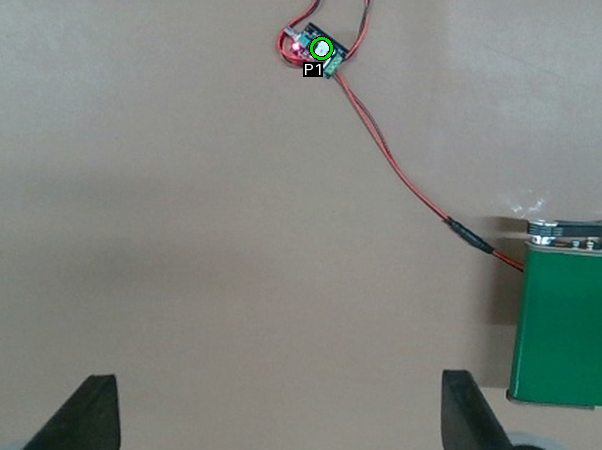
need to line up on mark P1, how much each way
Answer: 0.013 m right and 0.157 m up to line up with mark P1.
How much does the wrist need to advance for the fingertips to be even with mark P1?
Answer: I'd say 0.394 m.
